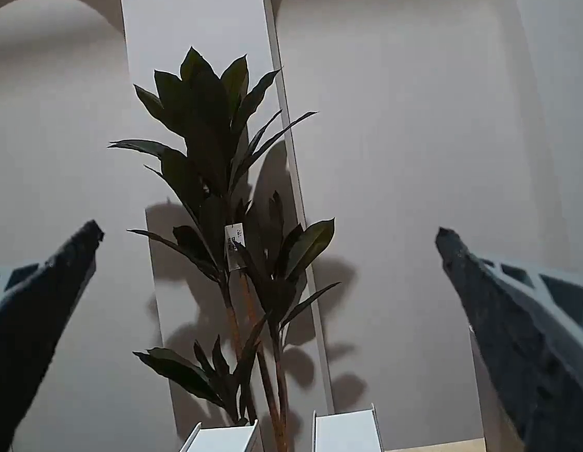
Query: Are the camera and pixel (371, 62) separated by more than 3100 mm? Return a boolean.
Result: false
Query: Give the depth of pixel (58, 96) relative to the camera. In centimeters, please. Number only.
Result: 183.5
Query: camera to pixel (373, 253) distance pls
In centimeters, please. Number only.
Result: 177.6
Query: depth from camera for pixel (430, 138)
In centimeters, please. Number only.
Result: 170.9
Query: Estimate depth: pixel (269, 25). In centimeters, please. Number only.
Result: 160.3
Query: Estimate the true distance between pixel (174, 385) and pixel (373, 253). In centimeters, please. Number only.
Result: 78.9
